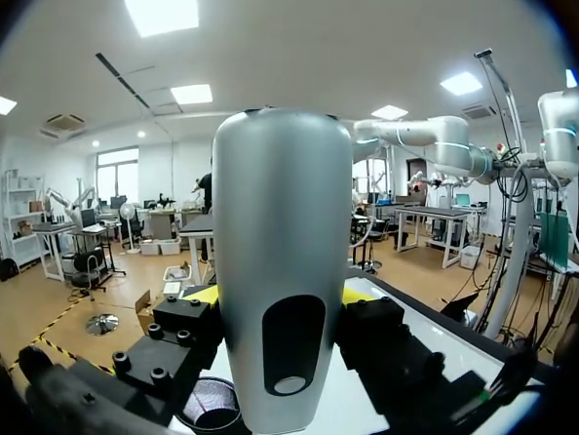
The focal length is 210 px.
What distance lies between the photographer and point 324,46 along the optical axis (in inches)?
64.63

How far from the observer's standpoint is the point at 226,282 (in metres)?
0.08

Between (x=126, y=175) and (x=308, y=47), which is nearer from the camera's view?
(x=308, y=47)

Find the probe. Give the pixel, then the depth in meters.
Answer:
(282, 266), 0.069 meters

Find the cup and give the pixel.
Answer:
(209,408)

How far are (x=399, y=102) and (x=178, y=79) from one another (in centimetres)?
363.3

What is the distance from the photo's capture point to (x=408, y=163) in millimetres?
5516

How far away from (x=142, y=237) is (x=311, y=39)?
4600mm

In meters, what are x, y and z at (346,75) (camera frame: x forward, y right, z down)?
(2.282, 0.812, -1.950)

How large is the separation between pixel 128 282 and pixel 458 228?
16.618 feet

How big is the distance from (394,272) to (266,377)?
277.7cm

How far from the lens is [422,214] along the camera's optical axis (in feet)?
8.50

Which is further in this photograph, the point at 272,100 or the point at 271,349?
the point at 272,100

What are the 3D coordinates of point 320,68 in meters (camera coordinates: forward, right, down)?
(2.144, 0.419, -1.917)

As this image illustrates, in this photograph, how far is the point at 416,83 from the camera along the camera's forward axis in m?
2.14

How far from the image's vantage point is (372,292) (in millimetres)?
589

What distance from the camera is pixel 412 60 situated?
1.61 metres

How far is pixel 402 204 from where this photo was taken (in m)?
4.30
